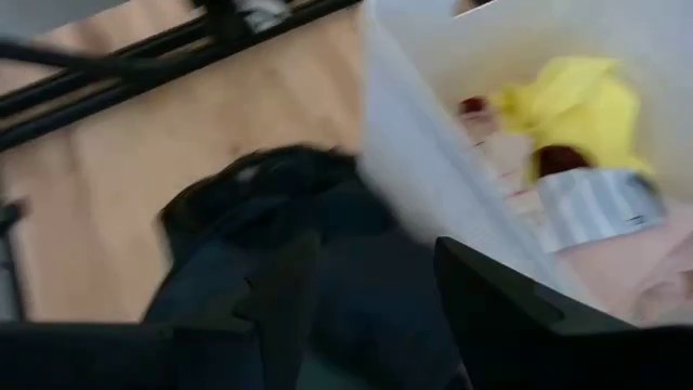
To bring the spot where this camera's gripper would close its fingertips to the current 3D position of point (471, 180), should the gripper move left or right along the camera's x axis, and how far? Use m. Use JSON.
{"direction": "right", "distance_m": 0.065}

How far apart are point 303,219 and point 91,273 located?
292mm

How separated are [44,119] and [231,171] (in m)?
0.327

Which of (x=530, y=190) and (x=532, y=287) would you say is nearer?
(x=532, y=287)

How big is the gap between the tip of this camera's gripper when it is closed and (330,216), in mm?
228

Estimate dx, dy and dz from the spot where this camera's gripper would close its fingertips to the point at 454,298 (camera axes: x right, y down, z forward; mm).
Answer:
(17, 8, -19)

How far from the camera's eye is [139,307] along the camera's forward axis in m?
0.407

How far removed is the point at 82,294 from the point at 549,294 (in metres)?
0.503

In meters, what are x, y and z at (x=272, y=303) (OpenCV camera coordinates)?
(-0.013, 0.019, 0.062)

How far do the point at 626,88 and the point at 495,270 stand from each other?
0.394 meters

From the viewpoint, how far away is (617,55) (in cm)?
35.3

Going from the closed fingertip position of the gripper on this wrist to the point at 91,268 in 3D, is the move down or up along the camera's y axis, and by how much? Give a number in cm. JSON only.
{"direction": "down", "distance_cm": 7.0}

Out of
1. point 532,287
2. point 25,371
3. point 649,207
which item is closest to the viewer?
point 25,371

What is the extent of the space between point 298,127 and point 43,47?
1.026ft

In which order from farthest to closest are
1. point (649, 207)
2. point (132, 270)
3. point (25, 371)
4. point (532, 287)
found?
point (132, 270), point (649, 207), point (532, 287), point (25, 371)

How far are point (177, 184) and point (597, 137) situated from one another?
484mm

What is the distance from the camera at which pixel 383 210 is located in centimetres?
34.6

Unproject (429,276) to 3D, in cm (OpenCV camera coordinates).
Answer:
(6.5, 6.3, 27.2)

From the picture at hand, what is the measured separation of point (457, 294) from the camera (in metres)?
0.088

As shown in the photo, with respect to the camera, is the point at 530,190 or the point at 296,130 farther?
the point at 296,130

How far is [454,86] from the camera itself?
39.5 cm

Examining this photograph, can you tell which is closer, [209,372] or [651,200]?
[209,372]

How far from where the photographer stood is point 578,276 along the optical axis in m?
0.294

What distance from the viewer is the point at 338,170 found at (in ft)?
1.225

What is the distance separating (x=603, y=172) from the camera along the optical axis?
31.3cm

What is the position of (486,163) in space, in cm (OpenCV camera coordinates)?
(14.5, -3.4, 35.8)

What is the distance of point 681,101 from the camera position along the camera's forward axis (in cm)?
32.6
